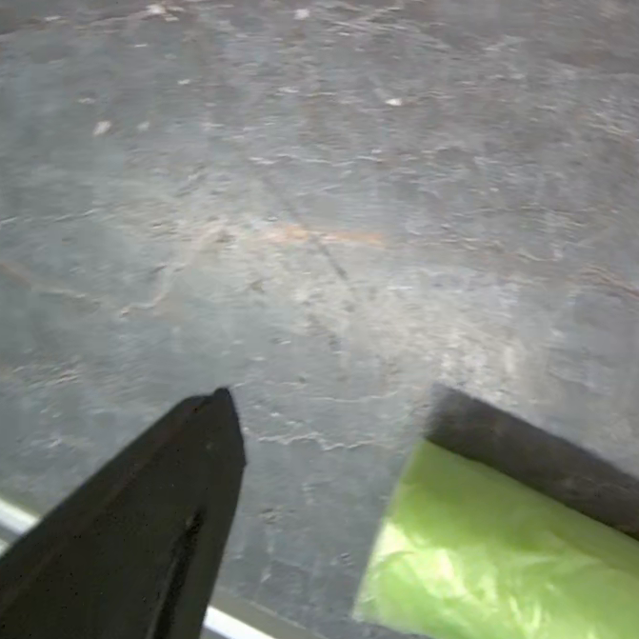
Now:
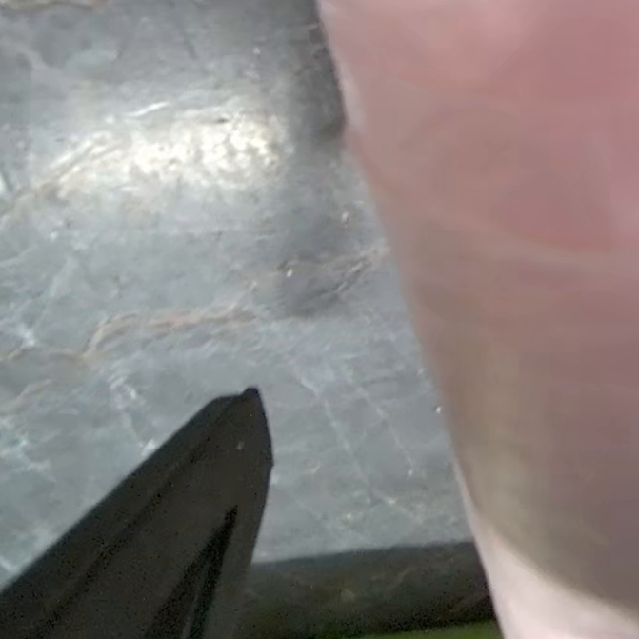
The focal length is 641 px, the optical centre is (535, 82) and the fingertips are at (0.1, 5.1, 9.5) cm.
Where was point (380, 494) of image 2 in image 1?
[625, 422]
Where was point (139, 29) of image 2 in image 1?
out of view
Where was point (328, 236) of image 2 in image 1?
out of view
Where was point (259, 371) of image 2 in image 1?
[623, 322]
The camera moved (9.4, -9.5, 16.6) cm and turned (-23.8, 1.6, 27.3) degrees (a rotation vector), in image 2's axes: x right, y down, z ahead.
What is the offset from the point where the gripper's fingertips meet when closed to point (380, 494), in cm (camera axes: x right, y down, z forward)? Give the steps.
Match in image 1: (625, 422)
Lens distortion: small
With the camera's turn undone = (625, 422) rotated by (23.8, -1.6, -27.3) degrees = (671, 72)
Parallax in y = 72 - 494 = -422 px
Pixels from centre = 72 - 82 = -10 px
Depth = (focal length * move down - pixels from centre * move ahead) / parallax = (641 * (-9.5) - (-10) * 16.6) / (-422) = (-6089.5 - (-166)) / (-422) = -5923.5 / (-422) = 14.0 cm
Right of the camera ≈ -3.4 cm
Down from the camera ≈ 8.4 cm
From the fingertips = (right, down, depth) - fingertips = (-3.4, 8.4, 14.0) - (0.1, 5.1, 9.5) = (-3.5, 3.3, 4.5) cm
Would closing now pinch that exact spot? no
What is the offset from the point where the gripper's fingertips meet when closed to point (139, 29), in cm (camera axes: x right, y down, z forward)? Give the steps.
Match in image 1: out of view, so can't triangulate
Estimated depth ≈ 9.1 cm
Right of the camera = (x - centre x) * depth / focal length = (139 - 535) * 9.1 / 641 = -5.6 cm
Down from the camera = (y - centre y) * depth / focal length = (29 - 82) * 9.1 / 641 = -0.8 cm
From the fingertips = (right, down, depth) - fingertips = (-5.6, -0.8, 9.1) - (0.1, 5.1, 9.5) = (-5.7, -5.9, -0.4) cm
Would closing now pinch that exact spot? no
